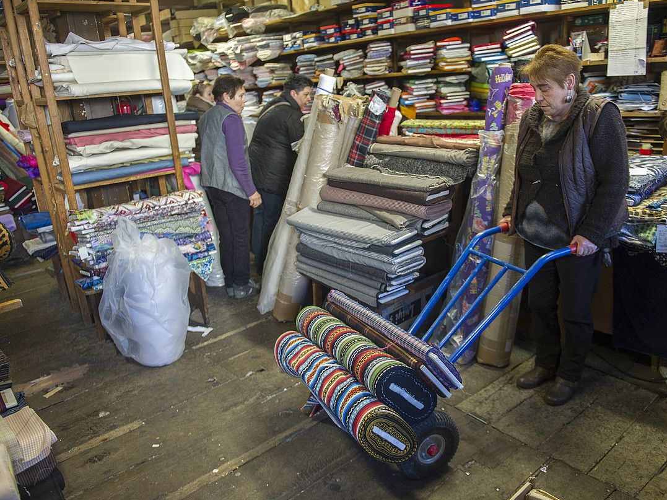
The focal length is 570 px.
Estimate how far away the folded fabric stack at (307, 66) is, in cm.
640.6
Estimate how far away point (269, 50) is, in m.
6.56
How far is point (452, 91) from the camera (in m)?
5.08
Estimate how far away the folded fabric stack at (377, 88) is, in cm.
564.1
